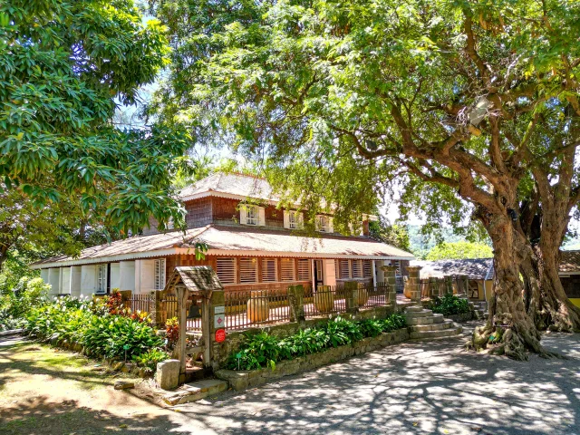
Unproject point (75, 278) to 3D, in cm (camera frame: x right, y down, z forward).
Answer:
(-1231, 351, 2241)

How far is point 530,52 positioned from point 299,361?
933 centimetres

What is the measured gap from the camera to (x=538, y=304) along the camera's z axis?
17.0m

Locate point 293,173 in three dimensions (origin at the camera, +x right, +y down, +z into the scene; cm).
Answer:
(13, -176, 1563)

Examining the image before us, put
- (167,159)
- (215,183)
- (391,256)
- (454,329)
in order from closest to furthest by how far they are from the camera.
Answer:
1. (167,159)
2. (454,329)
3. (215,183)
4. (391,256)

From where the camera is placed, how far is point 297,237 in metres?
22.1

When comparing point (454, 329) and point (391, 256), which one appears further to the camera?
point (391, 256)

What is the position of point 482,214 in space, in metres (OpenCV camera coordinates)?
(7.03, -0.12, 14.23)

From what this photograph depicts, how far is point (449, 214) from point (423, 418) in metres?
15.3

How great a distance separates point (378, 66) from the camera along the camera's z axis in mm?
8703

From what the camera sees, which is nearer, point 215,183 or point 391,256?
point 215,183

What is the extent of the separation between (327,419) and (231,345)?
12.1 feet

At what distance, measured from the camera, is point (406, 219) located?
20125mm

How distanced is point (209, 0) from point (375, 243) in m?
20.0

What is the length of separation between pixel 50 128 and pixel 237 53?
647 cm

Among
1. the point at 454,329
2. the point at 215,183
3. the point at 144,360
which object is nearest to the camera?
the point at 144,360

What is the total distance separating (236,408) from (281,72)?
8.38 meters

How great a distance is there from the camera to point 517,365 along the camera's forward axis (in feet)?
35.1

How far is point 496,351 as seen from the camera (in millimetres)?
11961

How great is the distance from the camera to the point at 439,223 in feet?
68.4

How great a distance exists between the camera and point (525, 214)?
19047 mm

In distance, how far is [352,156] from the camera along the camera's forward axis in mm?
15305

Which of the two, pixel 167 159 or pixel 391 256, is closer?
pixel 167 159
